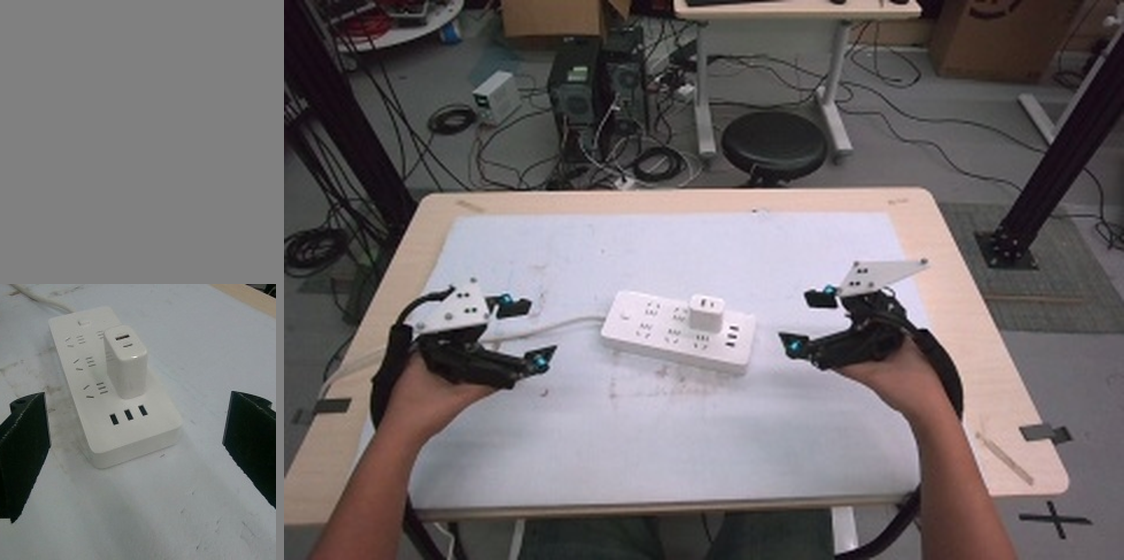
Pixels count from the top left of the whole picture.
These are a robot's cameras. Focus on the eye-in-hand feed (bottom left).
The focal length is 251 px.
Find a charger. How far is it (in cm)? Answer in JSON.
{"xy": [124, 362], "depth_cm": 20.1}
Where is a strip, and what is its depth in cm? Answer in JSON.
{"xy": [115, 393], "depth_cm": 24.3}
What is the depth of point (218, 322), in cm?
35.7
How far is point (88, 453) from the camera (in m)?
0.239
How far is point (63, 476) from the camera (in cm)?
22.6
